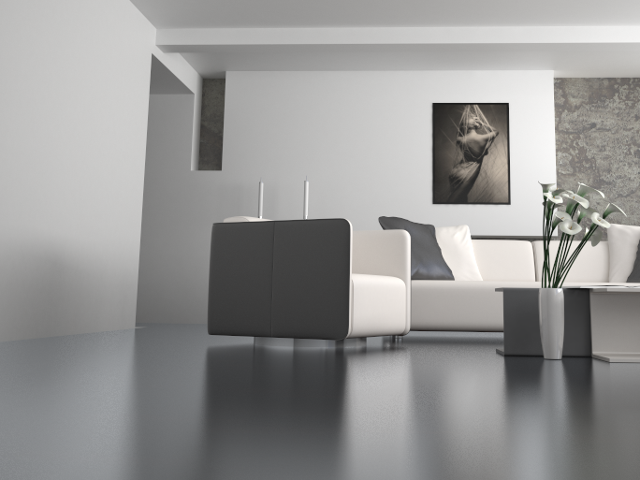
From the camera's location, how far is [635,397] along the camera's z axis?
88.2 inches

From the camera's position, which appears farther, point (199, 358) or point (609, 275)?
point (609, 275)

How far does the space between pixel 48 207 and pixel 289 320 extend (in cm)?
174

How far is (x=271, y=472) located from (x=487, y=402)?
0.98 meters

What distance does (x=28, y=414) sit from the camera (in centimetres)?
181

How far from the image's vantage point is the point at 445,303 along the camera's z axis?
541cm

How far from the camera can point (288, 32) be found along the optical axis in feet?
22.4

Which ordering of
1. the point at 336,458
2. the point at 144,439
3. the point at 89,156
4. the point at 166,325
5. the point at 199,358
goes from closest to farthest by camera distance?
1. the point at 336,458
2. the point at 144,439
3. the point at 199,358
4. the point at 89,156
5. the point at 166,325

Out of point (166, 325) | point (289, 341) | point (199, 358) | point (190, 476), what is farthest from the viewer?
point (166, 325)

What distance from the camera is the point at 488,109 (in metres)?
7.91

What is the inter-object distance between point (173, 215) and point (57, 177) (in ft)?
9.99

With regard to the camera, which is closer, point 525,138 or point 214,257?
point 214,257

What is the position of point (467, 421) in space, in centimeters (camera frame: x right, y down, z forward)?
(31, 38, 176)

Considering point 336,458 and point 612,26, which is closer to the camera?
point 336,458

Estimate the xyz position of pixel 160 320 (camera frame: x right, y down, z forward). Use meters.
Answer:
(-1.53, 0.76, 8.12)

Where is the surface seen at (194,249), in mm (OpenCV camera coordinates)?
(-1220, 83, 8136)

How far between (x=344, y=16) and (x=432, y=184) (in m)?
2.11

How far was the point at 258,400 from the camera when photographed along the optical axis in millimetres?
2101

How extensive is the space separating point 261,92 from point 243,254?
398 centimetres

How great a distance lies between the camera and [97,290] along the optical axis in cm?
589

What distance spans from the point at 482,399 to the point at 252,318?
2431 millimetres

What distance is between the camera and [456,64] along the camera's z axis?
7.76m

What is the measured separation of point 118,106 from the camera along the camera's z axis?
20.1 ft
